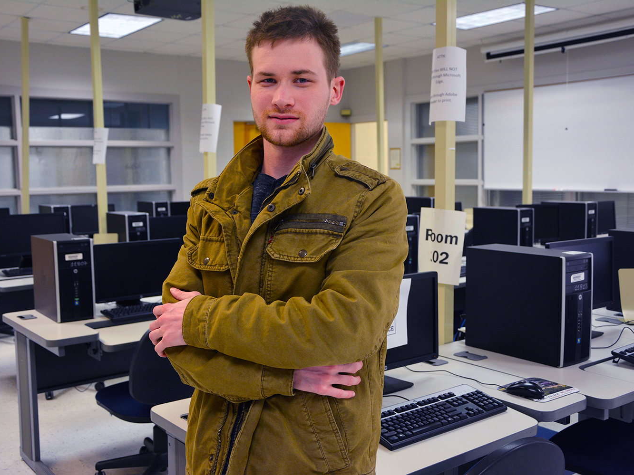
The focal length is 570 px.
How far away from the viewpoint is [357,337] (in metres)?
1.06

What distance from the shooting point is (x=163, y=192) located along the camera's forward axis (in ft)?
30.1

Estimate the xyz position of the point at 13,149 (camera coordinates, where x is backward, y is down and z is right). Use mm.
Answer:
(-7772, -1205, -4144)

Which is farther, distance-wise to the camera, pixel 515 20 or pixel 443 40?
pixel 515 20

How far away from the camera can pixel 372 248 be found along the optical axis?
1.10 meters

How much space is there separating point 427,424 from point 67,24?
6605 millimetres

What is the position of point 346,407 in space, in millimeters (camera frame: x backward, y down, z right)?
(-1093, 324, 55)

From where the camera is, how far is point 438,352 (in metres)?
2.46

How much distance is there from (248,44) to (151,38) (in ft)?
22.9

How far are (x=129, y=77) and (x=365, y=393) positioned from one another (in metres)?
8.34

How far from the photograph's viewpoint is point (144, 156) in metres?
8.95

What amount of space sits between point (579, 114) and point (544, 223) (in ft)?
8.12

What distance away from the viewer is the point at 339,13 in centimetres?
622

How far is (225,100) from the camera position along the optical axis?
9.30m

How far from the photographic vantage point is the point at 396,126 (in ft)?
31.1

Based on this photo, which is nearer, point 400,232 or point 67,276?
point 400,232

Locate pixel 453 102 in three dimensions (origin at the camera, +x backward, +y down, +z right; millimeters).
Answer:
(-2436, -570, 575)

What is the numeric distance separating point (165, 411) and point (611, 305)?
249 centimetres

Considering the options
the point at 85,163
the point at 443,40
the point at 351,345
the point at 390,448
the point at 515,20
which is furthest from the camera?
the point at 85,163

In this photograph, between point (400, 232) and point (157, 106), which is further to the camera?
point (157, 106)

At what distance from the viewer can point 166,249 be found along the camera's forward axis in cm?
341

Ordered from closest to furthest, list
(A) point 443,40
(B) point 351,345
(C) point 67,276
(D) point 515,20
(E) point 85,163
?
1. (B) point 351,345
2. (A) point 443,40
3. (C) point 67,276
4. (D) point 515,20
5. (E) point 85,163

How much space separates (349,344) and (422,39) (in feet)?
23.9
